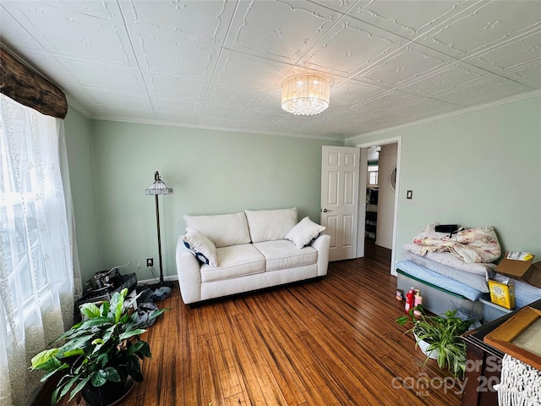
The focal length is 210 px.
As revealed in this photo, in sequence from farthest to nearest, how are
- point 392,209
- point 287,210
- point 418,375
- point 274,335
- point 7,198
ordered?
1. point 392,209
2. point 287,210
3. point 274,335
4. point 418,375
5. point 7,198

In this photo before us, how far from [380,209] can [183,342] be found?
14.6 ft

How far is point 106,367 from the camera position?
1280mm

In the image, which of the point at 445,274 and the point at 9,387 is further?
the point at 445,274

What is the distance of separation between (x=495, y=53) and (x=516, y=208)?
5.08 ft

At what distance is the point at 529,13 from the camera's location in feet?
3.30

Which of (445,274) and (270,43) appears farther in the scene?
(445,274)

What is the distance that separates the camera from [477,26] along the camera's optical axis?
1.10m

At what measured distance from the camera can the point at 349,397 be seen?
1405 millimetres

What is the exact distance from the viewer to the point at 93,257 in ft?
8.32

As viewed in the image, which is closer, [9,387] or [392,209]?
[9,387]

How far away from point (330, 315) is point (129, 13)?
9.07 ft

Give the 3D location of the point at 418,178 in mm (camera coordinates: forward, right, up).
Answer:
(2910, 2010, 326)

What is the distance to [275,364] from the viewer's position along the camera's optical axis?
1.67m

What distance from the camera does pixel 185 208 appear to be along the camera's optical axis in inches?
123

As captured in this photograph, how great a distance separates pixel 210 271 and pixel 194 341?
68 cm

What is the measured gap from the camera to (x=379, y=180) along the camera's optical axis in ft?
15.6

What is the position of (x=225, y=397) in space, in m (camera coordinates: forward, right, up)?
(1.40, -0.30, -1.27)

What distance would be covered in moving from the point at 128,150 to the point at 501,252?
4.39 metres

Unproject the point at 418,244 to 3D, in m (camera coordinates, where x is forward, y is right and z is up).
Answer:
(2.56, 1.76, -0.49)

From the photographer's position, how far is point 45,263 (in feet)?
5.13

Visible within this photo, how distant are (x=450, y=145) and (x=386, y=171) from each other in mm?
2023

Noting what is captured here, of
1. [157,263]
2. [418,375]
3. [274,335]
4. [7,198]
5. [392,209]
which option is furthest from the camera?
[392,209]
